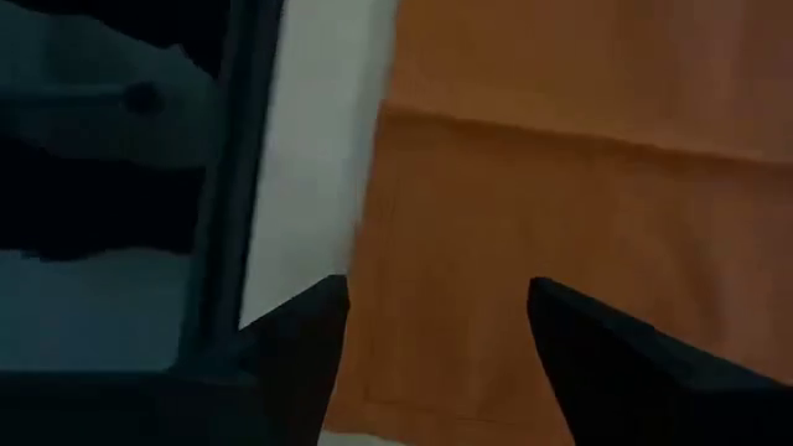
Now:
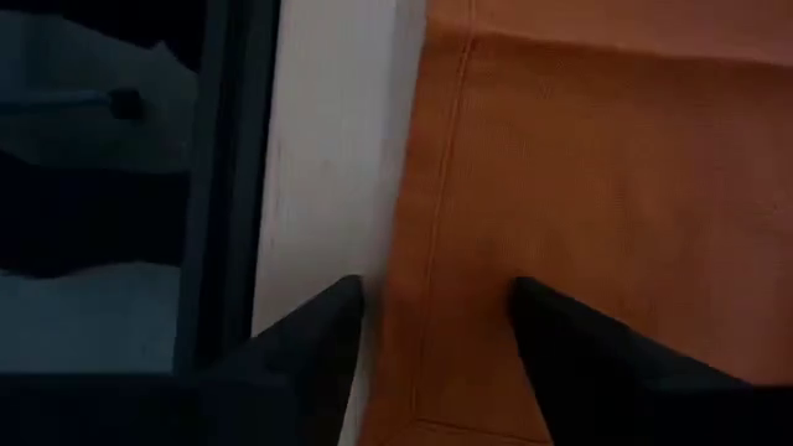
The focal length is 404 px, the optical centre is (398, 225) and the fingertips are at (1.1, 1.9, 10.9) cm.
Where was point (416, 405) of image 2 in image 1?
[367, 393]
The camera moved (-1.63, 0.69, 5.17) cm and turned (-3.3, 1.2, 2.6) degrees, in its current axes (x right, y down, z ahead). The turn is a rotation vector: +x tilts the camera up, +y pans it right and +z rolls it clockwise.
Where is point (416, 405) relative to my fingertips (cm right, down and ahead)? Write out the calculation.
Same point in image 1: (367, 393)
Lens distortion: small
With the camera's turn undone = (367, 393) rotated by (3.3, -1.2, -2.6) degrees = (366, 368)
Shift in x = 366 - 416 = -50 px
Pixels from centre = 366 - 398 = -32 px
Depth = (focal length × move right - pixels from centre × move ahead) / shift = (404 × (-1.63) - (-32) × 5.17) / (-50) = (-658.52 - (-165.44)) / (-50) = -493.08 / (-50) = 9.9 cm
Right of the camera = (x - centre x) × depth / focal length = (416 - 398) × 9.9 / 404 = 0.4 cm
Down from the camera = (y - centre y) × depth / focal length = (405 - 225) × 9.9 / 404 = 4.4 cm
Offset = (right, down, depth) - fingertips = (0.4, 4.4, 9.9) - (1.1, 1.9, 10.9) = (-0.7, 2.5, -1.0) cm
If I closed now, would that point be between the fingertips? no
